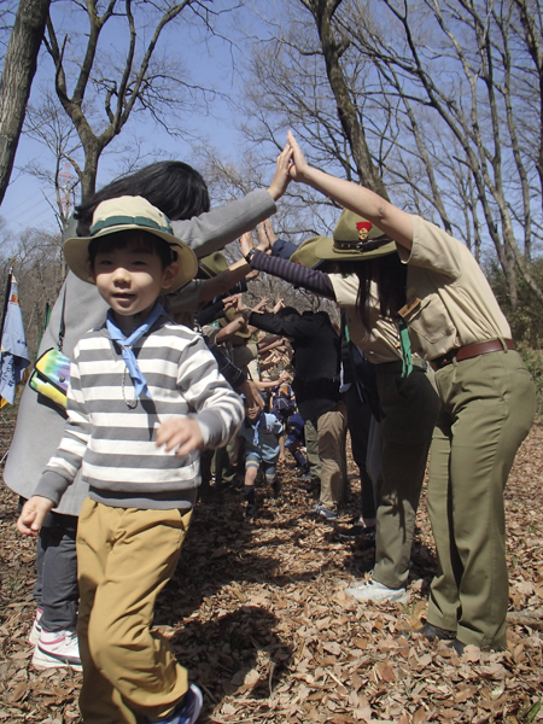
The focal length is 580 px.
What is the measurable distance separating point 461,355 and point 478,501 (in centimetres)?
68

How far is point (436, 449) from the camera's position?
3016 millimetres

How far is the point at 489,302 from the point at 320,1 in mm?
6987

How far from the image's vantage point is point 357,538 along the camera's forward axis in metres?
4.88

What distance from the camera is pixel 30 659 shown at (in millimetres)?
2846

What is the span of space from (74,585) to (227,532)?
275cm

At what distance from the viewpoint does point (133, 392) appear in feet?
6.62

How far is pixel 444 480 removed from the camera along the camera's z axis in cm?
301

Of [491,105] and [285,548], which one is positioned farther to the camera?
[491,105]

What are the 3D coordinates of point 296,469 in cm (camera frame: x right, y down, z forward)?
(37, 161, 870)

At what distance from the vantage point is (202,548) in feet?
15.6

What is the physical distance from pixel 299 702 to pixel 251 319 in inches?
134

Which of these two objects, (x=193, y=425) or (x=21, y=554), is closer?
(x=193, y=425)

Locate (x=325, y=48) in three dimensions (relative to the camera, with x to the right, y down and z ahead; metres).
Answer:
(0.73, -4.25, 7.89)

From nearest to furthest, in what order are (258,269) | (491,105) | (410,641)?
(410,641)
(258,269)
(491,105)

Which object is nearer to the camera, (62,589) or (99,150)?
(62,589)

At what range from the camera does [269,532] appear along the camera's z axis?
5.30 meters

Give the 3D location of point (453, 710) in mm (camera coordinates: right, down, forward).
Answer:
(757, 1452, 2428)

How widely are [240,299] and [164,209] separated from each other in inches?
76.1

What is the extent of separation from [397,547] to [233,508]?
302cm

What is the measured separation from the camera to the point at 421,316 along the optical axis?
2779 mm

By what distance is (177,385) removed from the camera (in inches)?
80.1

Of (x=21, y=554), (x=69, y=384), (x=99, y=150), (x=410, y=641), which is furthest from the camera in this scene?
(x=99, y=150)
